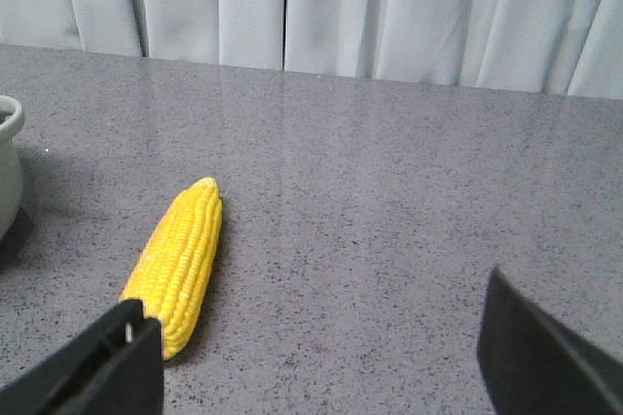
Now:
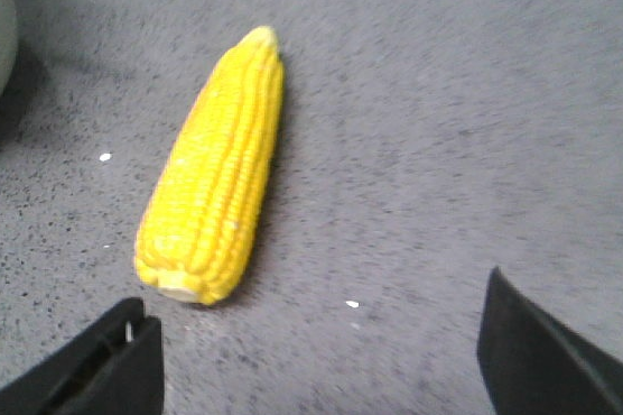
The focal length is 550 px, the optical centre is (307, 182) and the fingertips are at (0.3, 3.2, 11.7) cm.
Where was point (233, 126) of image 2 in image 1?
[186, 234]
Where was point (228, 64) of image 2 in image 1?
[182, 198]
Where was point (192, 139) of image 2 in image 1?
[156, 244]
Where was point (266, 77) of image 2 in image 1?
[210, 206]
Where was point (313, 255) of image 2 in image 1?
[245, 326]
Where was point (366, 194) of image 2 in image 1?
[285, 285]
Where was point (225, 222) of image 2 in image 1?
[181, 293]
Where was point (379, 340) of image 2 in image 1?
[294, 377]
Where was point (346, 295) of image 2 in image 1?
[270, 351]
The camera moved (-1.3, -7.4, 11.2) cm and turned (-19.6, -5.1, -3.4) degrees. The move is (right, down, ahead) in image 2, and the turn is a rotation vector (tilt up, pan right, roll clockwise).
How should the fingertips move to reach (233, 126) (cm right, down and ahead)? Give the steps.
Match in image 1: (186, 234)
Lens distortion: small
Corrected for the turn = (186, 234) rotated by (19.6, 5.1, 3.4) degrees = (237, 37)
Parallax in y = 37 − 126 = -89 px
Pixels from centre = 37 − 182 = -145 px
Depth = (focal length × move down − pixels from centre × move ahead) ÷ parallax = (550 × (-7.4) − (-145) × 11.2) ÷ (-89) = (-4070 − (-1624)) ÷ (-89) = -2446 ÷ (-89) = 27.5 cm
Right of the camera = (x − centre x) × depth ÷ focal length = (233 − 307) × 27.5 ÷ 550 = -3.7 cm
Down from the camera = (y − centre y) × depth ÷ focal length = (126 − 182) × 27.5 ÷ 550 = -2.8 cm
Offset = (right, down, depth) − fingertips = (-3.7, -2.8, 27.5) − (0.3, 3.2, 11.7) = (-4.0, -6.0, 15.8) cm
Would closing now pinch that exact spot? no
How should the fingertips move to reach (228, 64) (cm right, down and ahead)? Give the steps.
Match in image 1: (182, 198)
Lens distortion: small
Corrected for the turn = (182, 198) rotated by (19.6, 5.1, 3.4) degrees = (233, -1)
Parallax in y = -1 − 64 = -65 px
Pixels from centre = -1 − 182 = -183 px
Depth = (focal length × move down − pixels from centre × move ahead) ÷ parallax = (550 × (-7.4) − (-183) × 11.2) ÷ (-65) = (-4070 − (-2049.6)) ÷ (-65) = -2020.4 ÷ (-65) = 31.1 cm
Right of the camera = (x − centre x) × depth ÷ focal length = (228 − 307) × 31.1 ÷ 550 = -4.5 cm
Down from the camera = (y − centre y) × depth ÷ focal length = (64 − 182) × 31.1 ÷ 550 = -6.7 cm
Offset = (right, down, depth) − fingertips = (-4.5, -6.7, 31.1) − (0.3, 3.2, 11.7) = (-4.8, -9.9, 19.4) cm
Would closing now pinch that exact spot? no
